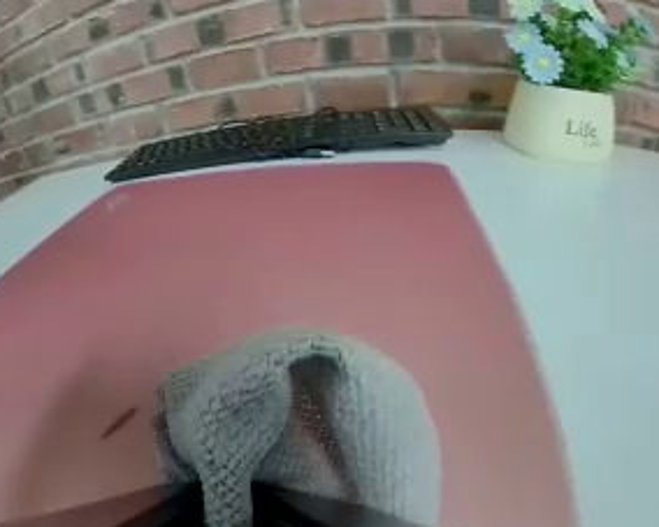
<question>How far is the point at (258, 484) away from the point at (244, 179)?
A) 31.8 cm
B) 7.0 cm
C) 14.9 cm
D) 3.3 cm</question>
<answer>A</answer>
<question>How far is the point at (439, 363) away from the point at (395, 91)?
A) 44.8 cm
B) 5.3 cm
C) 21.9 cm
D) 10.8 cm</question>
<answer>A</answer>
<question>How far is the point at (321, 59) away from the point at (481, 282)?
A) 11.9 cm
B) 41.4 cm
C) 77.2 cm
D) 22.2 cm</question>
<answer>B</answer>
<question>So how far away from us is the point at (244, 179) in this picture?
A) 35.8 cm
B) 63.4 cm</question>
<answer>A</answer>
<question>what is distance of the point at (395, 91) to the camera
A) 159.8 cm
B) 49.3 cm
C) 27.4 cm
D) 88.8 cm</question>
<answer>B</answer>
<question>Between the point at (321, 59) and the point at (258, 484), what's closest to the camera?
A) the point at (258, 484)
B) the point at (321, 59)</question>
<answer>A</answer>
